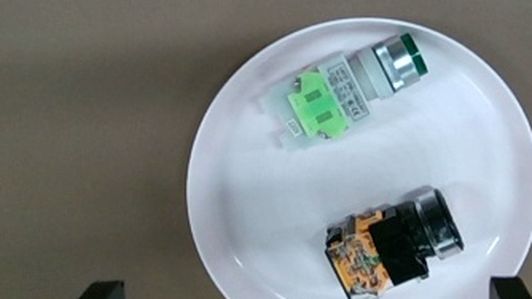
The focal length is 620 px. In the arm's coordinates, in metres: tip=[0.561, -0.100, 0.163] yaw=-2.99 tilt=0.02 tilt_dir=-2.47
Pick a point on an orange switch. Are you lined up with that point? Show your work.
Orange switch: at (389, 255)
Going straight down, the gripper lands at: (320, 143)
Offset right in the picture ≈ 0.035 m
Offset up in the picture ≈ -0.052 m
Picture right, in the arm's axes = (cos(yaw), sin(yaw)) = (cos(-2.99), sin(-2.99)) = (-0.989, -0.151)
Picture up, in the arm's axes = (-sin(yaw), cos(yaw)) = (0.151, -0.989)
Move = offset right × picture right + offset up × picture up = 0.035 × (-0.989, -0.151) + (-0.052) × (0.151, -0.989) = (-0.042, 0.046) m
New position = tip + move = (0.561, -0.100) + (-0.042, 0.046) = (0.519, -0.054) m
Distance to move = √((-0.042)² + 0.046²) = 0.062 m
Lined up (within 0.02 m)? 0.062 ≥ 0.02, so no
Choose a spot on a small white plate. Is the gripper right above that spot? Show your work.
Small white plate: at (249, 221)
Going straight down, the gripper lands at: (320, 143)
Offset right in the picture ≈ -0.040 m
Offset up in the picture ≈ -0.042 m
Picture right, in the arm's axes = (cos(yaw), sin(yaw)) = (cos(-2.99), sin(-2.99)) = (-0.989, -0.151)
Picture up, in the arm's axes = (-sin(yaw), cos(yaw)) = (0.151, -0.989)
Move = offset right × picture right + offset up × picture up = -0.040 × (-0.989, -0.151) + (-0.042) × (0.151, -0.989) = (0.033, 0.048) m
New position = tip + move = (0.561, -0.100) + (0.033, 0.048) = (0.594, -0.052) m
Distance to move = √(0.033² + 0.048²) = 0.058 m
Lined up (within 0.02 m)? 0.058 ≥ 0.02, so no
